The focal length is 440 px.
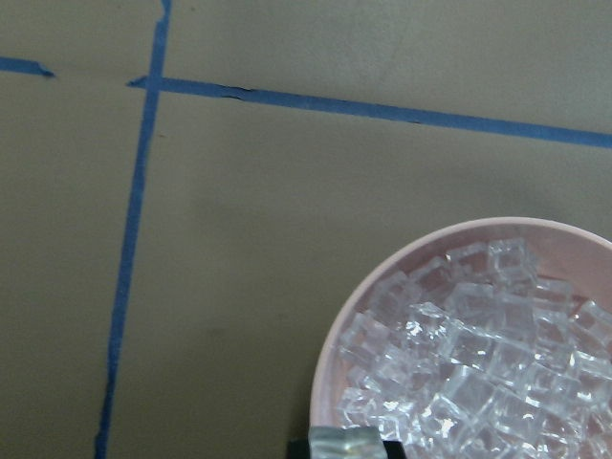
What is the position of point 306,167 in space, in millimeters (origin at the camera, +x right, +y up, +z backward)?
(-1, 44, -321)

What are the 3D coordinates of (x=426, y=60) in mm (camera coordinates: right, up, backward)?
(87, 122, -322)

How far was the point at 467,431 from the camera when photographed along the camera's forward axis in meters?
0.253

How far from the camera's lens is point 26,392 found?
12.54 inches

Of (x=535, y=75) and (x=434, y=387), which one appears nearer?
(x=434, y=387)

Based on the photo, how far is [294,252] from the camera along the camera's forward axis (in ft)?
1.045

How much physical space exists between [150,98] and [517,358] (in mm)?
299

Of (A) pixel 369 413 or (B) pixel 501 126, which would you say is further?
(B) pixel 501 126

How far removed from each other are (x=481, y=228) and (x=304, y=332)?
5.91 inches

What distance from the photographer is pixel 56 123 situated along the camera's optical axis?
32.4 centimetres

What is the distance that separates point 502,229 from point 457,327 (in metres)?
0.068

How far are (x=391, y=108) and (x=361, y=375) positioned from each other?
7.33 inches

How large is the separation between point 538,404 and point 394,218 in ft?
0.474

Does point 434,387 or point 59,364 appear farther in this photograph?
point 59,364

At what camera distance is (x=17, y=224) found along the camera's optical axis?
1.057 ft

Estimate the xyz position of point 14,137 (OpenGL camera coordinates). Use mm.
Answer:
(-215, 67, -324)

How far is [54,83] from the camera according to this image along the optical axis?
0.325 m

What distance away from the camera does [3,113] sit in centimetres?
32.5

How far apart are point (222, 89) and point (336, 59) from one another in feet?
0.282

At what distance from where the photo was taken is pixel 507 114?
12.60 inches

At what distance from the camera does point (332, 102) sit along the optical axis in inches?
12.68
